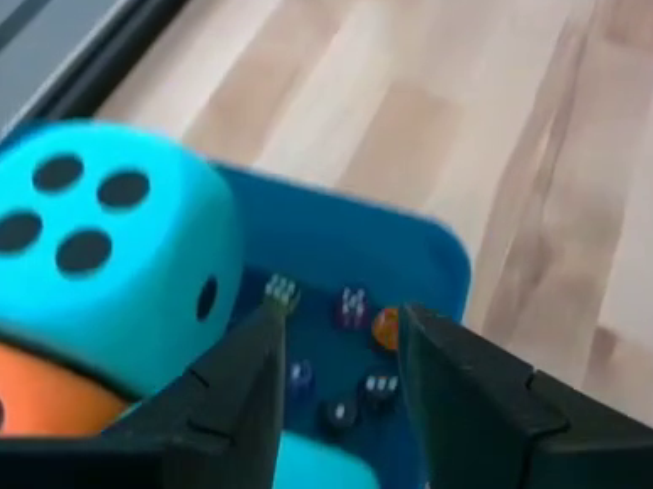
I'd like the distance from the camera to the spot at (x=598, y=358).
The spot at (x=598, y=358) has a depth from the camera of 9.3in.
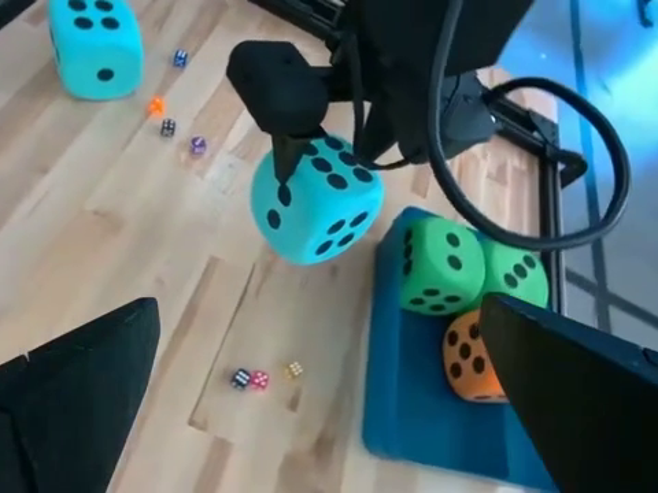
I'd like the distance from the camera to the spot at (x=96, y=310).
The spot at (x=96, y=310) has a depth from the camera of 14.7in.
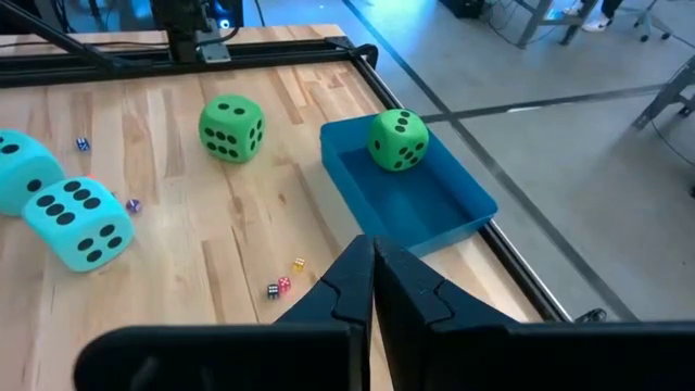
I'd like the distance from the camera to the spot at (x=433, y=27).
The spot at (x=433, y=27) has a depth from the camera of 123.8in.
